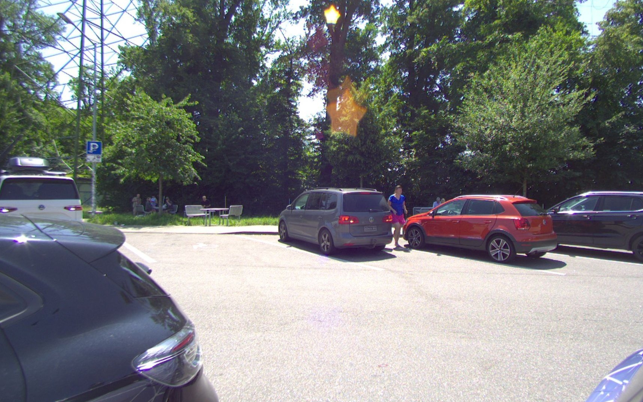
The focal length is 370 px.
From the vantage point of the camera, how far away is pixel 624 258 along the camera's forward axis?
8.89m

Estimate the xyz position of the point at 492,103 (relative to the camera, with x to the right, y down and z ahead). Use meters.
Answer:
(9.28, -5.11, 20.17)

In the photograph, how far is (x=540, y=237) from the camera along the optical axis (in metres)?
8.06

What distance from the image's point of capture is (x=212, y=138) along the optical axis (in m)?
26.8

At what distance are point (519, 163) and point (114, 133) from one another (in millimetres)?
19319

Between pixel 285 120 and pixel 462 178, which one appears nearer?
pixel 462 178

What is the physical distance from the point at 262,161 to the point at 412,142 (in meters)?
12.0

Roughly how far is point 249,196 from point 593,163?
879 inches

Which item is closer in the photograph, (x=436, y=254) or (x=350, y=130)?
(x=436, y=254)

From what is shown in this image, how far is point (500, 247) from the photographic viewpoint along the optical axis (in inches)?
329

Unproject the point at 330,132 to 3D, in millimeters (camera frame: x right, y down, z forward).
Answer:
(454, -3390, 18964)

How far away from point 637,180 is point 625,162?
182 inches

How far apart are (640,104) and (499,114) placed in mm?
10706

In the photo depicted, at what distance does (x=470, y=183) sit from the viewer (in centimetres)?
2386

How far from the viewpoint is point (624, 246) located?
29.2 feet

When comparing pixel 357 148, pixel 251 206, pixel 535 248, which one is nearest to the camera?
pixel 535 248

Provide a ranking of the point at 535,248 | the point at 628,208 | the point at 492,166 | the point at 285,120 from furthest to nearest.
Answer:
1. the point at 285,120
2. the point at 492,166
3. the point at 628,208
4. the point at 535,248

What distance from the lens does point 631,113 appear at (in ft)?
70.7

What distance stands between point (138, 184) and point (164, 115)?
14137 millimetres

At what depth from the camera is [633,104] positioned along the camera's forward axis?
21.9 m

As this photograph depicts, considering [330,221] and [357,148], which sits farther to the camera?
[357,148]

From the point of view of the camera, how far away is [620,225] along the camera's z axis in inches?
354

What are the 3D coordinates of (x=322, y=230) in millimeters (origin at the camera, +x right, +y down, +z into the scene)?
(14, 729, 9566)
